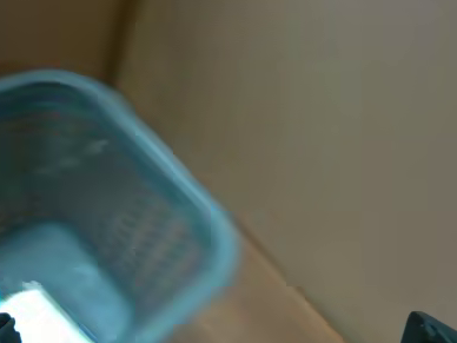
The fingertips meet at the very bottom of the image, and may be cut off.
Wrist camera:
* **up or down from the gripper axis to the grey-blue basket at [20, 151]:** down
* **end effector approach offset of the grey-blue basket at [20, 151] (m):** 0.365
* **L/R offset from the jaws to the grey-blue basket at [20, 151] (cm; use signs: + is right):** -23.1
